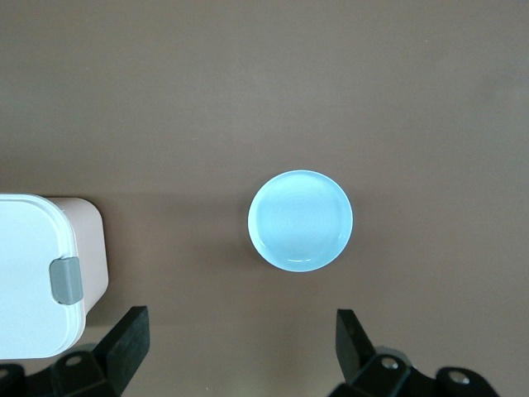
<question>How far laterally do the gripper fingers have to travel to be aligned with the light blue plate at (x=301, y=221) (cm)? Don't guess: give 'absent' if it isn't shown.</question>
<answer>That's 7.7 centimetres right.</answer>
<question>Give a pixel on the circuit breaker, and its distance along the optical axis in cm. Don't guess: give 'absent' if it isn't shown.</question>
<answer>absent</answer>
